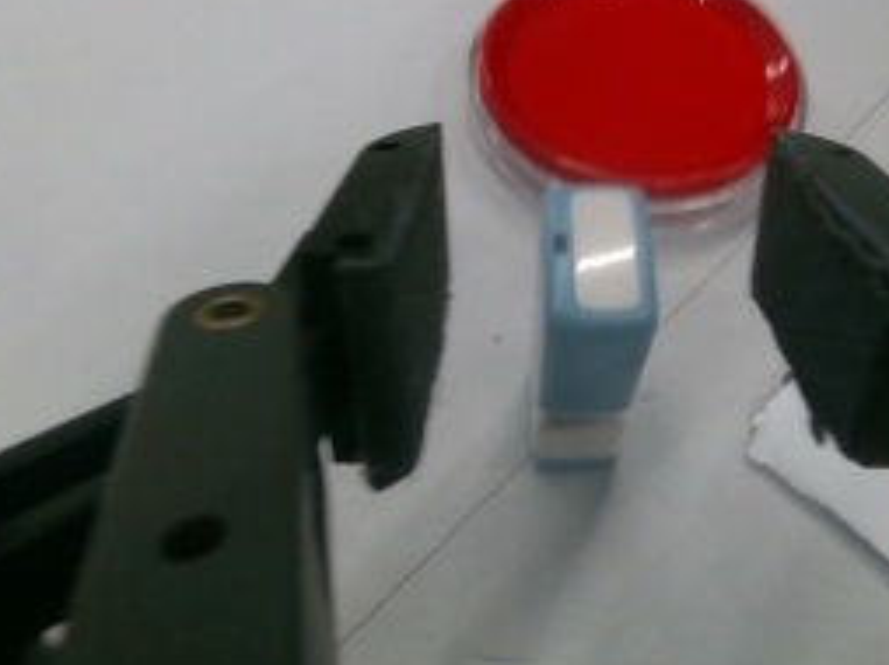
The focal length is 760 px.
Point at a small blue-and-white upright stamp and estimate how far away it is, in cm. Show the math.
Location: (593, 320)
Opposite edges: (545, 325), (657, 330)
Apparent span = sqrt((657 - 545)^2 + (330 - 325)^2) = 112 px
Physical span ≈ 1.4 cm
Depth = focal length * physical span / apparent span = 760 * 1.4 / 112 = 9.5 cm
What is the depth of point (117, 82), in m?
0.184
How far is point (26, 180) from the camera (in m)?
0.167
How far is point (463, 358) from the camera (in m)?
0.150
